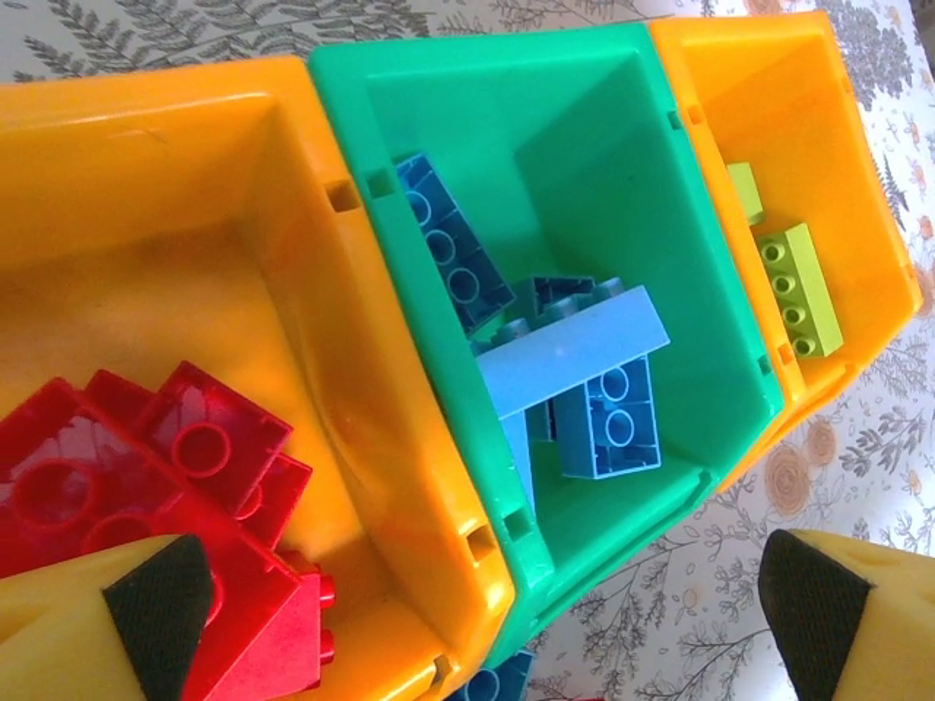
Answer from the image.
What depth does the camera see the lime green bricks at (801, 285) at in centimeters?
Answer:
26.6 cm
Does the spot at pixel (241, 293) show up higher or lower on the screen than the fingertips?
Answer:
higher
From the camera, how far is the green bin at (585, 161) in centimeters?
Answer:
21.9 cm
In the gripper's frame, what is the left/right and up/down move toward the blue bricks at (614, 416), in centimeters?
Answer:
right by 4.9 cm / down by 3.9 cm
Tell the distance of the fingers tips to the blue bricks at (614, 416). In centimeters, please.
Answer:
12.3 cm
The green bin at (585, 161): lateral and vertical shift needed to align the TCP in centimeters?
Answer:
right by 4.1 cm / up by 4.2 cm
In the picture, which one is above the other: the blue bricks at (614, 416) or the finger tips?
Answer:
the blue bricks at (614, 416)
